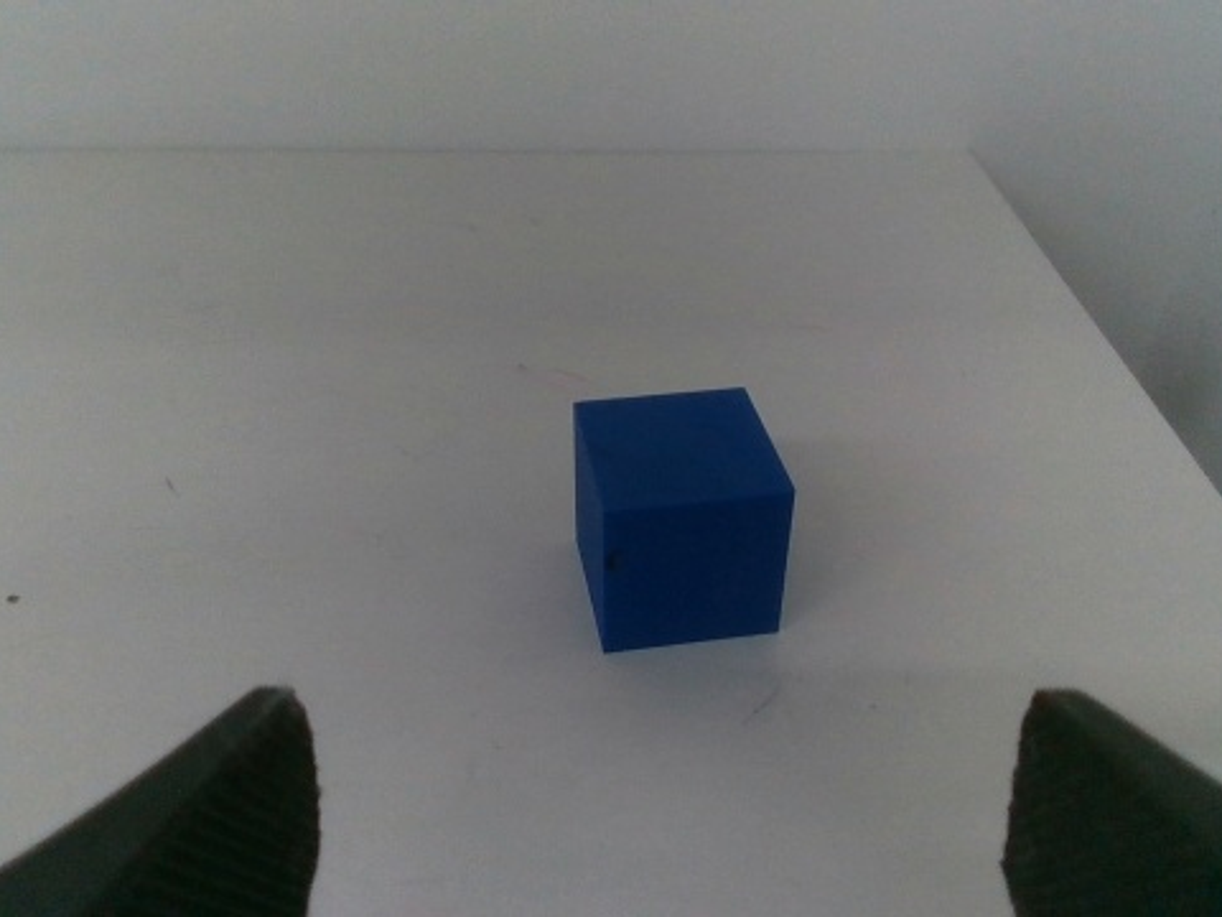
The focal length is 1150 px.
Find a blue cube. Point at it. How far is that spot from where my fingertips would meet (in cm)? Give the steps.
Where the fingertips would meet: pixel (662, 775), depth ≈ 11.9 cm
Blue cube: pixel (678, 518), depth ≈ 28.7 cm
Forward = object depth - fingertip depth = 28.7 - 11.9 = 16.8 cm
Right of the fingertips ≈ 1.4 cm
Down from the fingertips ≈ -1.9 cm
Total distance = √(forward² + right² + down²) = √(16.8² + 1.4² + (-1.9)²) = 17.0 cm
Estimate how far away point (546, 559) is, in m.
0.345
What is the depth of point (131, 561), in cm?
34.4
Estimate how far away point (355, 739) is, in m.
0.288
